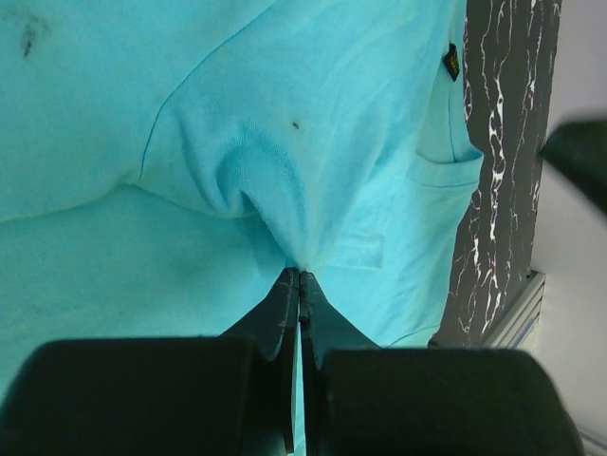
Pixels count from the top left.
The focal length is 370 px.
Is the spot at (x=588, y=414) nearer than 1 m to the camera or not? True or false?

True.

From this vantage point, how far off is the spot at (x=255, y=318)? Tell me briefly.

Somewhere near 0.092 m.

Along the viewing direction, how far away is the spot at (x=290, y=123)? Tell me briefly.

Looks like 0.152 m.

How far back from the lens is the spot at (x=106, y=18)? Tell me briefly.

Approximately 0.106 m.

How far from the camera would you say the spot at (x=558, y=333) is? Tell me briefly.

The camera is 0.571 m from the spot at (x=558, y=333).

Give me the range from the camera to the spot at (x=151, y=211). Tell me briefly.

Approximately 0.133 m.

